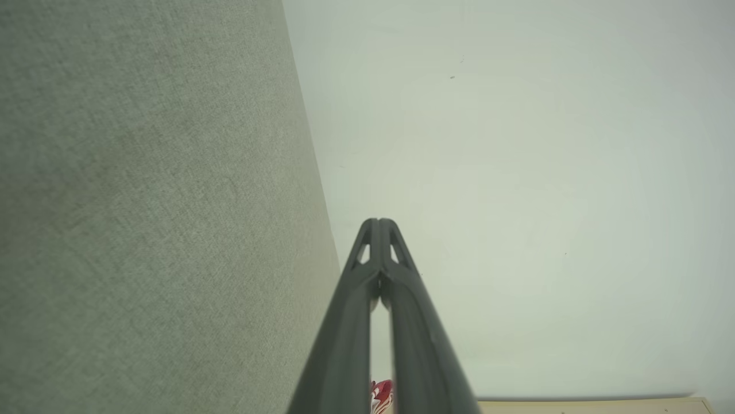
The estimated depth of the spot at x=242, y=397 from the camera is 22.8 cm.
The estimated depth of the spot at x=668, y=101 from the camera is 46.2 cm.
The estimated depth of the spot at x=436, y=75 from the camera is 49.9 cm.
